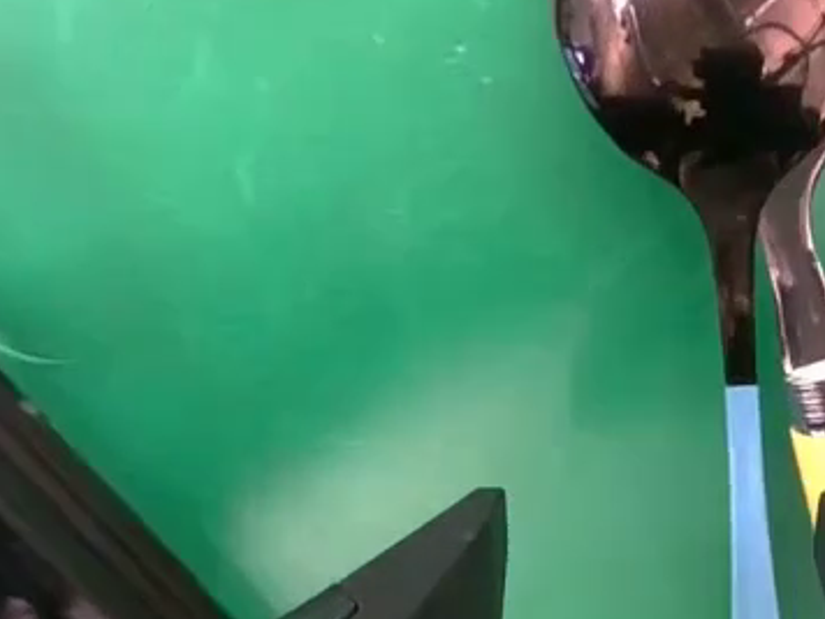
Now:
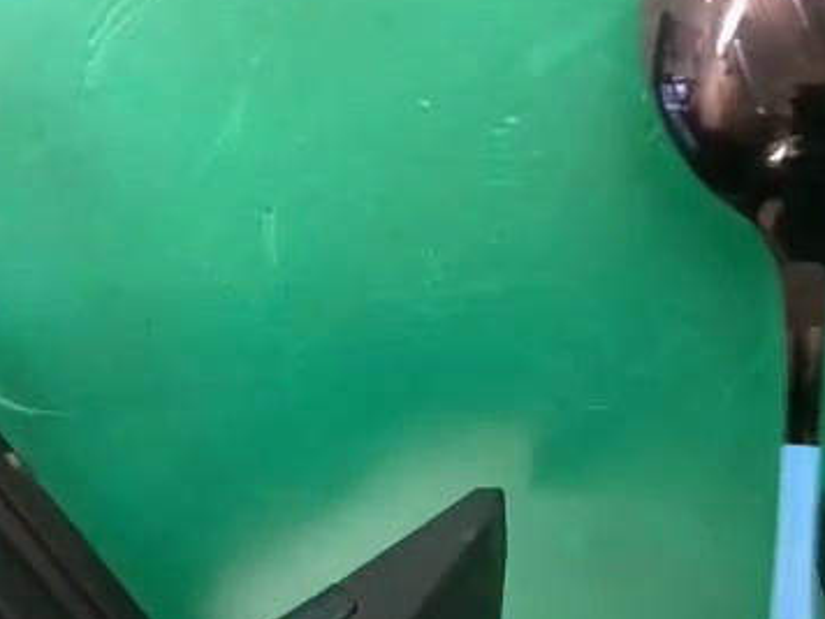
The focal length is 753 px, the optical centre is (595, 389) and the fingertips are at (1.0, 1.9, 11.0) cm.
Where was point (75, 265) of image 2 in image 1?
[65, 218]
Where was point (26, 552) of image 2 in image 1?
[48, 490]
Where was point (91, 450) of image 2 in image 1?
[99, 394]
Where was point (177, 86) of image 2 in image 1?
[143, 39]
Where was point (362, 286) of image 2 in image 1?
[335, 219]
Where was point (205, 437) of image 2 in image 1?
[206, 374]
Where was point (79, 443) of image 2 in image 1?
[87, 389]
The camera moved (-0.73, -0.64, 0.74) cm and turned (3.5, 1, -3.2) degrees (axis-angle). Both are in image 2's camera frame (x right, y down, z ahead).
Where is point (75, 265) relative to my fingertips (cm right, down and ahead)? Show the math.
Same point in image 1: (65, 218)
Lens distortion: small
With the camera's turn undone = (65, 218) rotated by (-3.5, -1, 3.2) degrees = (61, 234)
Disparity in y = 234 - 265 = -31 px
Pixels from centre = 234 - 389 = -155 px
Depth = (focal length * move down - pixels from centre * move ahead) / disparity = (753 * (-0.64) - (-155) * 0.74) / (-31) = (-481.92 - (-114.7)) / (-31) = -367.22 / (-31) = 11.8 cm
Right of the camera: about -8.3 cm
Down from the camera: about -2.0 cm
Offset = (right, down, depth) - fingertips = (-8.3, -2.0, 11.8) - (1.0, 1.9, 11.0) = (-9.3, -3.9, 0.8) cm
If I closed now, would that point be between the fingertips? no
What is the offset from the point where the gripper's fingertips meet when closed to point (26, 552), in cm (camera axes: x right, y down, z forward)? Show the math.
Same point in image 1: (48, 490)
Lens distortion: small
With the camera's turn undone = (48, 490) rotated by (-3.5, -1, 3.2) degrees = (16, 507)
Disparity in y = 507 - 552 = -45 px
Pixels from centre = 507 - 389 = 118 px
Depth = (focal length * move down - pixels from centre * move ahead) / disparity = (753 * (-0.64) - 118 * 0.74) / (-45) = (-481.92 - 87.32) / (-45) = -569.24 / (-45) = 12.6 cm
Right of the camera = (x - centre x) * depth / focal length = (26 - 595) * 12.6 / 753 = -9.5 cm
Down from the camera = (y - centre y) * depth / focal length = (552 - 389) * 12.6 / 753 = 2.7 cm
Offset = (right, down, depth) - fingertips = (-9.5, 2.7, 12.6) - (1.0, 1.9, 11.0) = (-10.5, 0.8, 1.6) cm
If I closed now, would that point be between the fingertips? no
